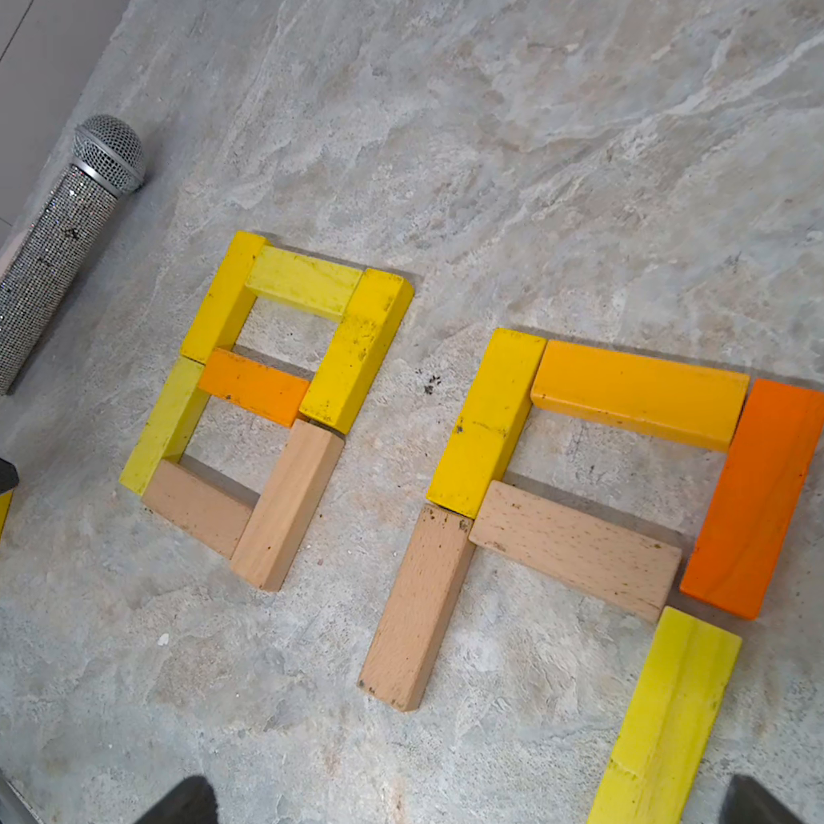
Could you estimate how far the finished eight seen at 255,386 is from the fingertips of the gripper?

~295 mm

Is the yellow bar seen at 661,741 rightward of where the gripper currently is? Return a boolean.

True

Distance from the jaw tips to the yellow bar seen at 661,741 along the approach axis?

~85 mm

